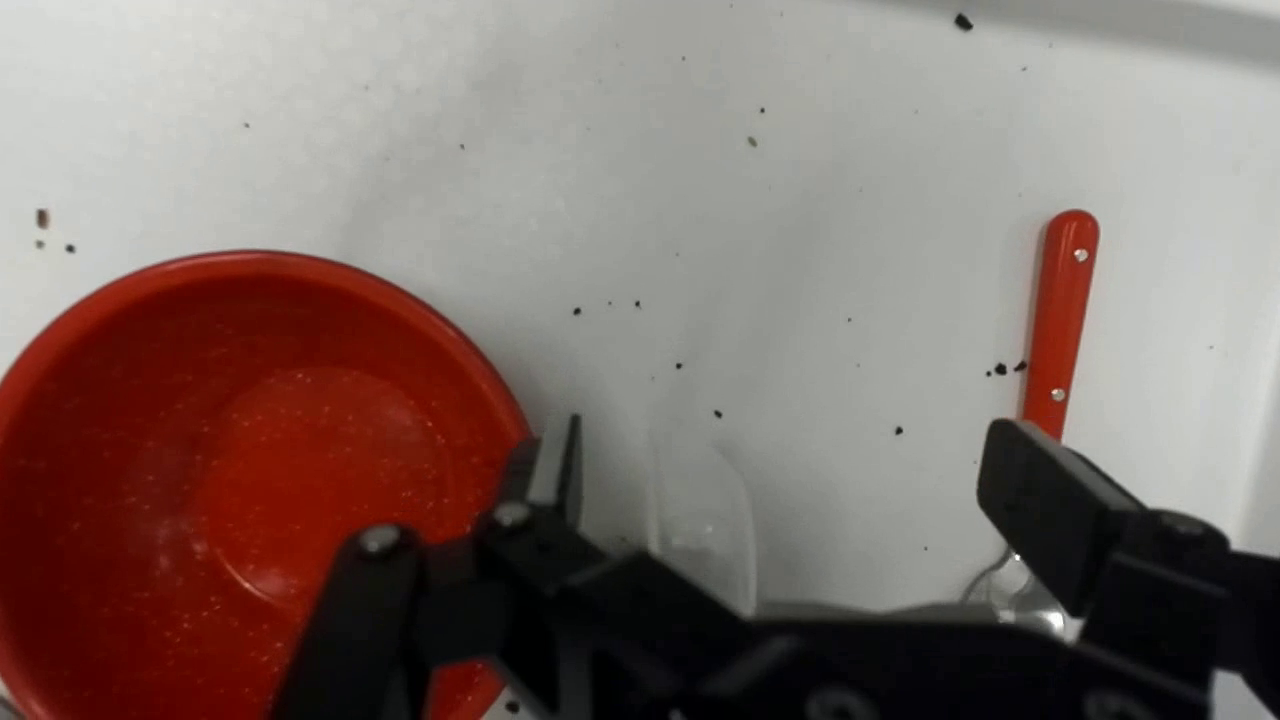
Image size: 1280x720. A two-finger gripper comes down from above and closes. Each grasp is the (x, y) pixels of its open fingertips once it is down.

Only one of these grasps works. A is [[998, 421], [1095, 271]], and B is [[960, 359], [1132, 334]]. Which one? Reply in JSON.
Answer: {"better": "B", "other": "slips"}

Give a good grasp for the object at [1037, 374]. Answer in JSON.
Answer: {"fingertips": [[1000, 315], [1099, 326]]}

